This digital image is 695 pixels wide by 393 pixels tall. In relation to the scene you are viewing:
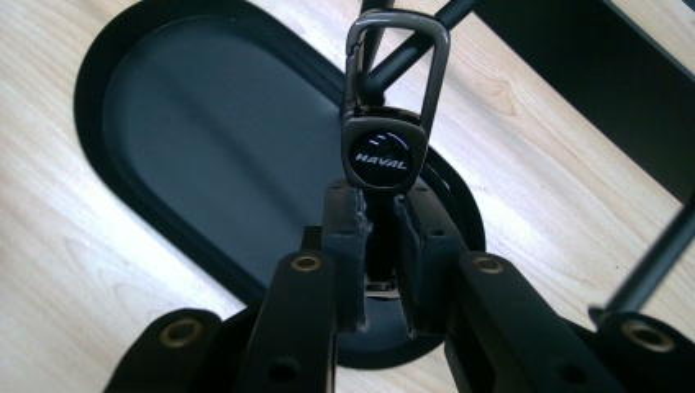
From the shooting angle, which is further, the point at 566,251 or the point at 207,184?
the point at 566,251

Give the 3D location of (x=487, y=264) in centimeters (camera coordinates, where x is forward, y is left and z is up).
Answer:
(7.5, -3.0, -1.4)

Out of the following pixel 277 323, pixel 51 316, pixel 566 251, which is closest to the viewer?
pixel 277 323

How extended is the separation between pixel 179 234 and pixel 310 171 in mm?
102

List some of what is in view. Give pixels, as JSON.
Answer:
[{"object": "keychain", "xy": [389, 135]}]

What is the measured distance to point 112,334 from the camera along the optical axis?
0.790 ft

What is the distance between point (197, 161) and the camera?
251 millimetres

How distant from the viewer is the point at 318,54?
260mm

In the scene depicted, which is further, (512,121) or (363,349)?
(512,121)

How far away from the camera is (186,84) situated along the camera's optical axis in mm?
253

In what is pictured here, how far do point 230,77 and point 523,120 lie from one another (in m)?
0.225

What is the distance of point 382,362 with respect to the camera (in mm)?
238

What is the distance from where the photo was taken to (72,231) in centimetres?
24.3

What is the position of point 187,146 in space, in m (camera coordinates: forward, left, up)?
(0.251, 0.112, 0.036)

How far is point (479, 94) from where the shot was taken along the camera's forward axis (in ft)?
0.906

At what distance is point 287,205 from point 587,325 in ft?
0.810

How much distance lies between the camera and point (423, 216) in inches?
3.39

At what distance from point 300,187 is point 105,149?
0.138 m
